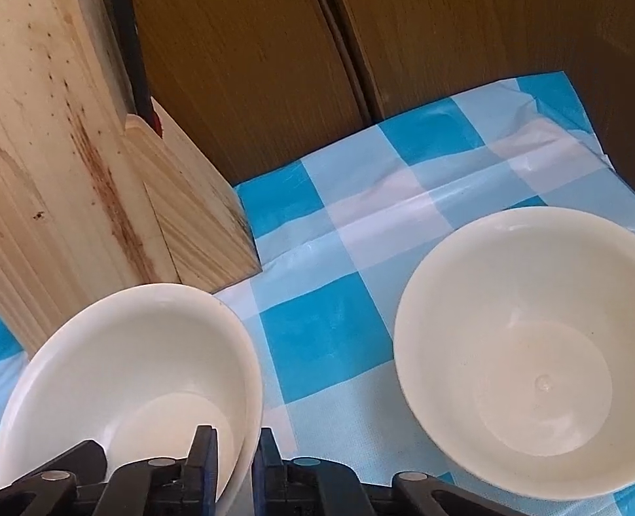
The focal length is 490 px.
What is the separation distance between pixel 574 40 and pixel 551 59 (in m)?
0.027

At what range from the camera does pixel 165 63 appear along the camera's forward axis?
0.827 feet

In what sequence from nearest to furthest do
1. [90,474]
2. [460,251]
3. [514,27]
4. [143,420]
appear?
[90,474] → [143,420] → [460,251] → [514,27]

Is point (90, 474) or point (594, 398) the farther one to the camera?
point (594, 398)

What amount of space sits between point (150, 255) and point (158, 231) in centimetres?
1.6

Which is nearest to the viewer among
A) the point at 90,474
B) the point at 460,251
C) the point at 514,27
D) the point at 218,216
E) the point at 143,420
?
the point at 90,474

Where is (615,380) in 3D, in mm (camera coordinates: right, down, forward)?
(120, 42, 163)

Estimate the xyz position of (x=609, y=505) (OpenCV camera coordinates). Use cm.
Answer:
(11.2, 8.3, 14.0)

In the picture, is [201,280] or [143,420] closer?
[143,420]

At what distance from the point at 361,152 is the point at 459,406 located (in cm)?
17.7

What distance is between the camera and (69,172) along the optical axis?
7.71 inches

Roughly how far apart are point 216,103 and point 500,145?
17.2cm

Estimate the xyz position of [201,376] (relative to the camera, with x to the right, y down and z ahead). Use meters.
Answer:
(-0.041, 0.042, 0.166)

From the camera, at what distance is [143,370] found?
0.560 ft

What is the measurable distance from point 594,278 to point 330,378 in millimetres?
121

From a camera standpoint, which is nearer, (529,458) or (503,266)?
(529,458)

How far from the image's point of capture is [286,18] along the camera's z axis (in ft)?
0.838

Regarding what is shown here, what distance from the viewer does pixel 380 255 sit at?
25.1 centimetres

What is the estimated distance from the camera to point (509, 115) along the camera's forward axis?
295 mm

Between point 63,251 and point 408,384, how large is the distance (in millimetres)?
175

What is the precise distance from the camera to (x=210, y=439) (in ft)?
0.378

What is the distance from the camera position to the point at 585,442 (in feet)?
0.515

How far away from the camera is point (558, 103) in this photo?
0.302 metres
